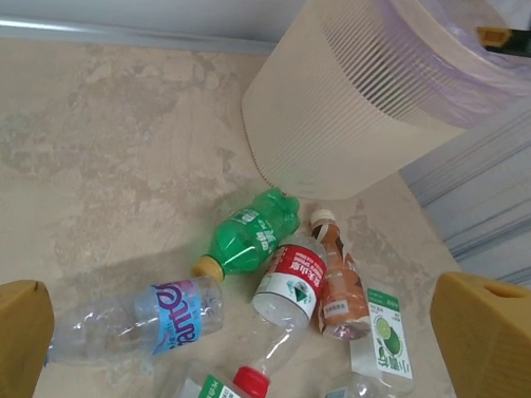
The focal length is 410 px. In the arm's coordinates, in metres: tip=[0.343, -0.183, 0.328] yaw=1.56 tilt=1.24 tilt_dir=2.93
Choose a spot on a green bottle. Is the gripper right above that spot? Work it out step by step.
Green bottle: pixel (246, 239)
Where the gripper would land: below the picture
Gap right in the picture ≈ 0.158 m
Gap up in the picture ≈ 0.180 m
Picture right, in the arm's axes = (cos(yaw), sin(yaw)) = (cos(1.56), sin(1.56)) = (0.011, 1.000)
Picture up, in the arm's axes = (-sin(yaw), cos(yaw)) = (-1.000, 0.011)
Move = gap right × picture right + gap up × picture up = 0.158 × (0.011, 1.000) + 0.180 × (-1.000, 0.011) = (-0.178, 0.160) m
Target = tip + move = (0.343, -0.183) + (-0.178, 0.160) = (0.165, -0.023) m
Distance to move = √((-0.178)² + 0.160²) = 0.239 m
Lined up (within 0.02 m)? 0.239 ≥ 0.02, so no
